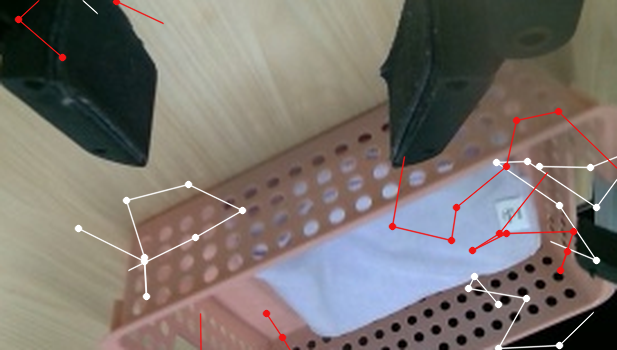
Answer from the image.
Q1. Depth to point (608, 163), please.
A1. 25.6 cm

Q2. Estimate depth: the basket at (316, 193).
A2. 27.1 cm

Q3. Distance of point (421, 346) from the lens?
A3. 39.7 cm

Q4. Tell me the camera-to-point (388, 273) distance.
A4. 36.0 cm

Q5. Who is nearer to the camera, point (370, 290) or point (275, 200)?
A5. point (275, 200)

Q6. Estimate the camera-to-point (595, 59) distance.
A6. 31.3 cm

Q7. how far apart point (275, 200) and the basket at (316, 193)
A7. 2.7 cm

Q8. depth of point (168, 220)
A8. 31.1 cm

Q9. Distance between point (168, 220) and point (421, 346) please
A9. 22.8 cm

